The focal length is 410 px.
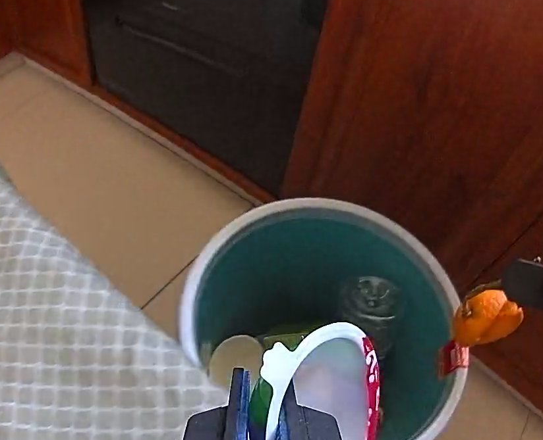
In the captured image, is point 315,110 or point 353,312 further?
point 315,110

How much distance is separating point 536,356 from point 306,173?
51.9 cm

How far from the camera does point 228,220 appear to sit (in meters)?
0.874

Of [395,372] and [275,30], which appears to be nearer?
[395,372]

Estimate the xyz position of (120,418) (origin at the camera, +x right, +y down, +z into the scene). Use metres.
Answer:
(-0.077, 0.099, 0.177)

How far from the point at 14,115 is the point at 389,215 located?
106.8 cm

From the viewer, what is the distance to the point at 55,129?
98.5cm

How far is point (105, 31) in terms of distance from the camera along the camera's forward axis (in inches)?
30.96

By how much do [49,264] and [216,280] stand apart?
0.146 m

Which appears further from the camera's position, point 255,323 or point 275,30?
point 275,30

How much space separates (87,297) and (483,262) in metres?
0.539

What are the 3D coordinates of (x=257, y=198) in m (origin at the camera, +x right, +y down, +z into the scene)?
(-0.028, -0.044, 0.810)

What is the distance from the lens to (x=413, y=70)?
1.490 feet

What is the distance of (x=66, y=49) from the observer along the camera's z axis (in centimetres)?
91.7

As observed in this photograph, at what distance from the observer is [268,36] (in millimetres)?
556

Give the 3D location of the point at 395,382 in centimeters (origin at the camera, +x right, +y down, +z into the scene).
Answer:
(13.2, 16.6, 38.5)

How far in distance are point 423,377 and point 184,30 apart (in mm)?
643

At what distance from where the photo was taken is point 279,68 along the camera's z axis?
584mm

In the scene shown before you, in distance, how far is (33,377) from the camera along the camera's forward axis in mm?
180

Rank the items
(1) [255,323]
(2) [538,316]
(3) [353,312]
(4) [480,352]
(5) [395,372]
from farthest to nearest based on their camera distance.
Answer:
(4) [480,352] > (2) [538,316] > (1) [255,323] > (5) [395,372] > (3) [353,312]

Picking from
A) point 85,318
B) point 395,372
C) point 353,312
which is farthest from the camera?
point 395,372

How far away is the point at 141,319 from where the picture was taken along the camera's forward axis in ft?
0.707

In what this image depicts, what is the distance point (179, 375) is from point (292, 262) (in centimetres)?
21.6
